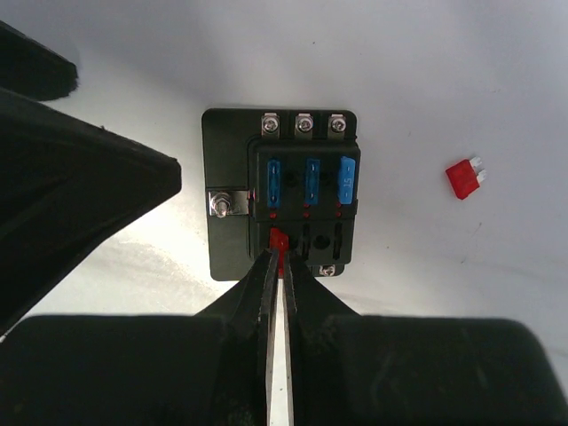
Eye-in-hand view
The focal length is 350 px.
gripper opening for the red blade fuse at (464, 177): 2.0 cm
